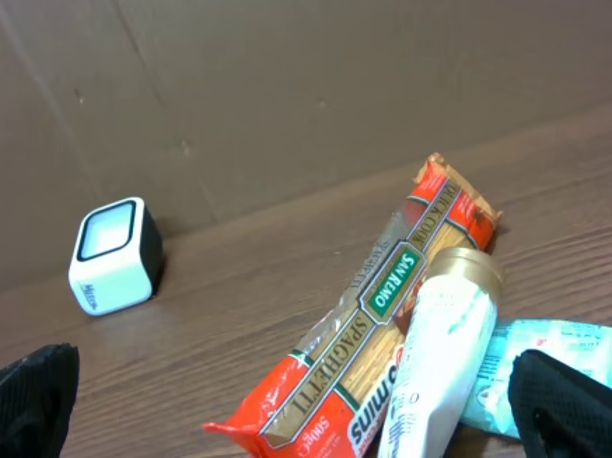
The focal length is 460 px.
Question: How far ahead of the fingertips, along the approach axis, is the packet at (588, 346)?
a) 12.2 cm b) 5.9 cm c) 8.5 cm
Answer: a)

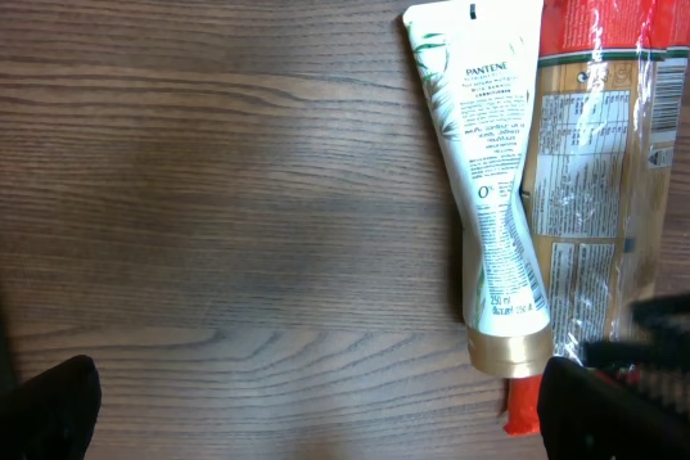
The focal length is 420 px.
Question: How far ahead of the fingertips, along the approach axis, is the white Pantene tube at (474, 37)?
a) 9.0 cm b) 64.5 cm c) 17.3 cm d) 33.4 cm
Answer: c)

